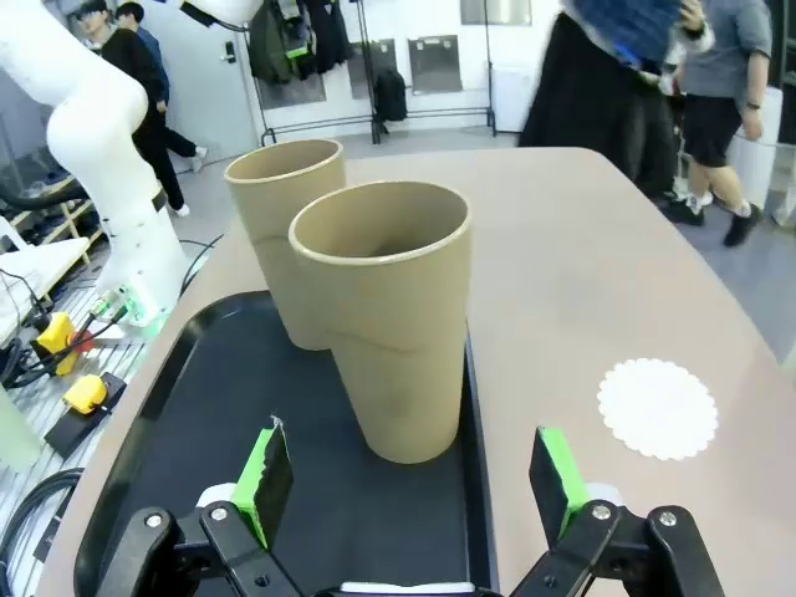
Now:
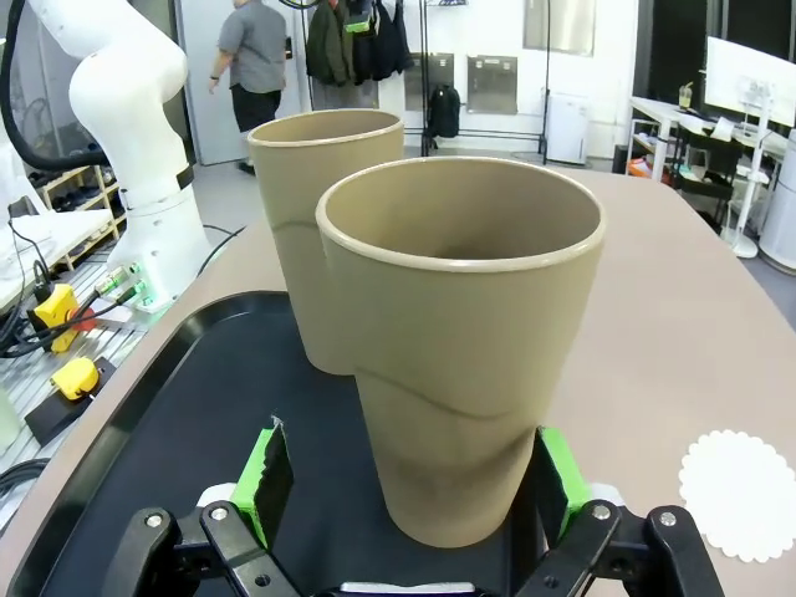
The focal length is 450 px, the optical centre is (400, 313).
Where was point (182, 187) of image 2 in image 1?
[157, 209]
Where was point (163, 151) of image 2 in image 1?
[137, 180]
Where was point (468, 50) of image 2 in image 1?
[408, 33]
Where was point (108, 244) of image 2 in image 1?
[80, 269]
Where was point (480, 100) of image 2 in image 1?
[425, 80]
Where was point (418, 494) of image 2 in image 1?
[384, 419]
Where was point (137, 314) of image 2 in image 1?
[131, 329]
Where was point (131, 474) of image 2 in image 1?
[164, 453]
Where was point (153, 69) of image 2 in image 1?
[119, 107]
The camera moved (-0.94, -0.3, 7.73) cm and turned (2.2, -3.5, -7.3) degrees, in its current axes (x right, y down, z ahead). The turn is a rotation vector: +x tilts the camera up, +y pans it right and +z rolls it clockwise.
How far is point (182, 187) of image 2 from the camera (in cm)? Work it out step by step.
Match in image 1: (157, 209)
Lens distortion: too large to triangulate
Depth: about 56.5 cm
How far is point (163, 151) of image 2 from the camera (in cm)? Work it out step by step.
Match in image 1: (137, 180)
Lens distortion: too large to triangulate
Depth: about 51.7 cm
